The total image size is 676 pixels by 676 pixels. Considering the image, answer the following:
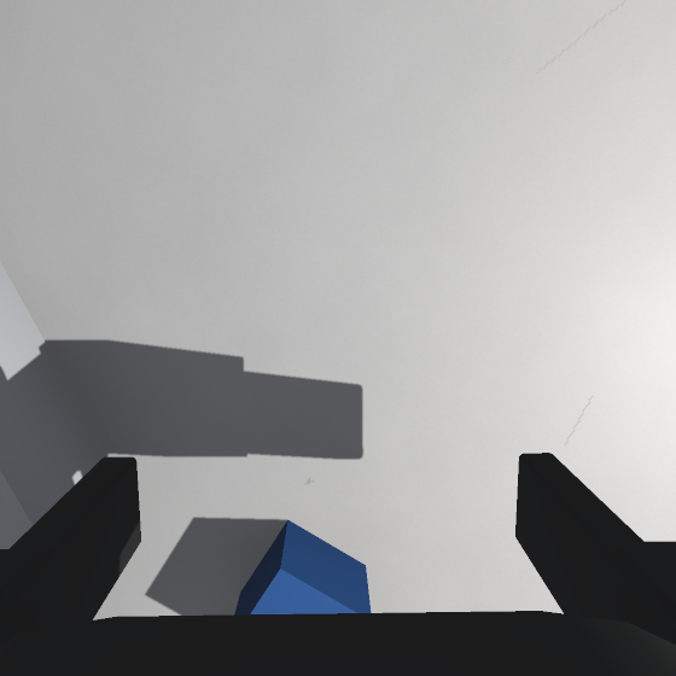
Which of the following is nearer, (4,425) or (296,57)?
(4,425)

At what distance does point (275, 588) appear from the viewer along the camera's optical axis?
6.23 inches

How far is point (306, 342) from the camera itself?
17.8cm

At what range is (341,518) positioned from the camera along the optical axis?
0.610 ft

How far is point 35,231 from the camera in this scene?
172mm

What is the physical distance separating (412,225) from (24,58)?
0.116 metres

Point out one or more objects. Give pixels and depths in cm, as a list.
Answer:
- cube (304, 578): 16.0 cm

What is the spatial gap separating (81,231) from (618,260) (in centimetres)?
15.6

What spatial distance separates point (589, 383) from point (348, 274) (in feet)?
0.261

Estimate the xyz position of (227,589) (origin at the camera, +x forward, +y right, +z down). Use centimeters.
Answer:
(18.9, -3.5, 7.9)

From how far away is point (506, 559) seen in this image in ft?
0.619

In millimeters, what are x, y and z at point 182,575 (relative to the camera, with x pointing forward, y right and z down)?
(188, -49, 74)

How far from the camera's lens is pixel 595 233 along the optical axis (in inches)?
6.85

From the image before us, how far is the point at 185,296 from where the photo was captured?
0.175m

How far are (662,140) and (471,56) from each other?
0.059 meters

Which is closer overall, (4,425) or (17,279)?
(4,425)

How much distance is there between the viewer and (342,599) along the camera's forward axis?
16.2 centimetres
